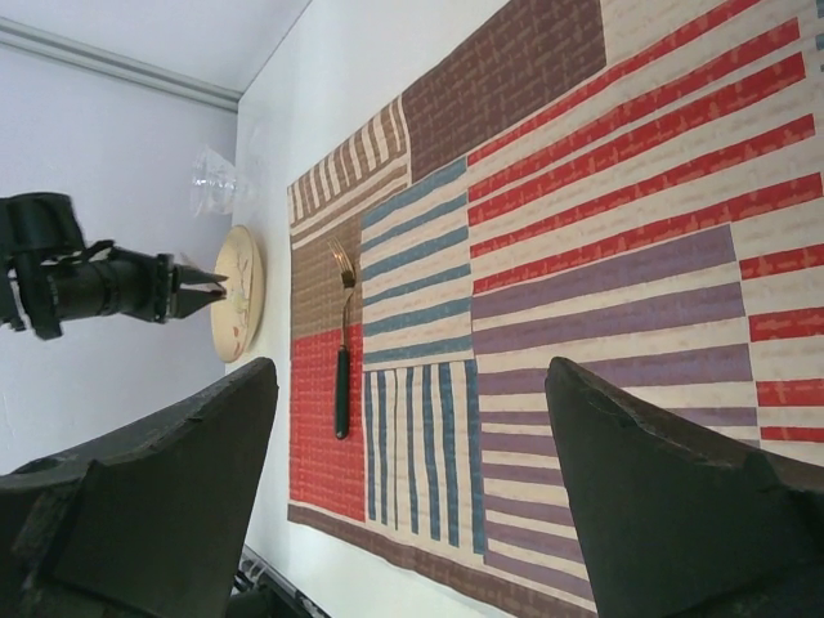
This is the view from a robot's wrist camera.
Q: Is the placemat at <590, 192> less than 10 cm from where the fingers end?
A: nope
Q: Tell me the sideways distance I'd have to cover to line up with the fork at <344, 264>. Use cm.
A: left: 6.7 cm
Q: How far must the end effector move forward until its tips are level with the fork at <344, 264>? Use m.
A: 0.265 m
